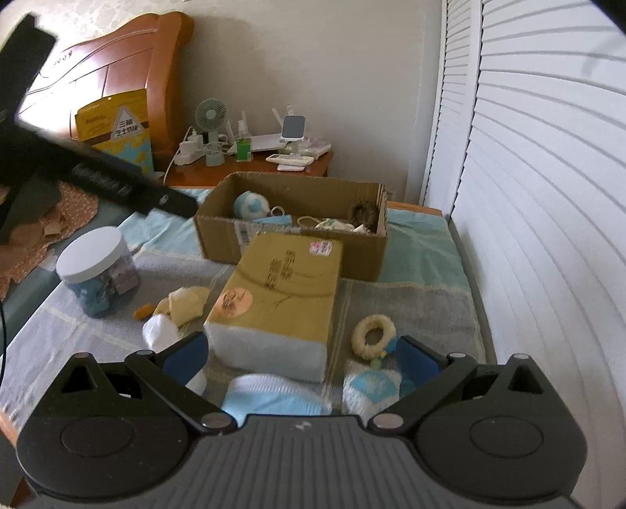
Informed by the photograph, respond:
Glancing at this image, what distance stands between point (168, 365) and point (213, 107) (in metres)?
0.860

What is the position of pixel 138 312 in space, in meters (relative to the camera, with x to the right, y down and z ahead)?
(-0.183, 0.048, 0.286)

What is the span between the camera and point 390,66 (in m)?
0.743

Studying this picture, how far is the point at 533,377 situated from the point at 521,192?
10.20 inches

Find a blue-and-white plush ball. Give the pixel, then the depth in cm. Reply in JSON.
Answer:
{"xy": [251, 206], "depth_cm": 38.2}

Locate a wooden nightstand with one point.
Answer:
(251,166)

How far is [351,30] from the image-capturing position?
2.282 feet

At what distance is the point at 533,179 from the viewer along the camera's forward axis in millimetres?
209

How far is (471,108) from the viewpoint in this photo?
0.361 metres

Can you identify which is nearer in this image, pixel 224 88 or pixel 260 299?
pixel 260 299

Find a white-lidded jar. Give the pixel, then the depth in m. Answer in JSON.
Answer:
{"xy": [98, 270], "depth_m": 0.259}

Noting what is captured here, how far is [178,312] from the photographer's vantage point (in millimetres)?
269

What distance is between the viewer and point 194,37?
2.515ft

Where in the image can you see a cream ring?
(374,337)

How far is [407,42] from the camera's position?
0.675m

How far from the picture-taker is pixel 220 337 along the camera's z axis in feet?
0.714

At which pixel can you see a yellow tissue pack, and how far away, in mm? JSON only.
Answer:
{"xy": [282, 298], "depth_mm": 229}

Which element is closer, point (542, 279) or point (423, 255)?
point (542, 279)

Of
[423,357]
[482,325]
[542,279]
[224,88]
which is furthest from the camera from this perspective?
[224,88]

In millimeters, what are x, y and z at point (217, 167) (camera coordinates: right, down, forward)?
(-260, -309, 821)

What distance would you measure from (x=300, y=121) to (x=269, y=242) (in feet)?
1.953

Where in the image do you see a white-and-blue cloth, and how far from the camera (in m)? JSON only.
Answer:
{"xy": [372, 388], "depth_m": 0.202}

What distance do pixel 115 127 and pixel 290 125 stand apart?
561mm
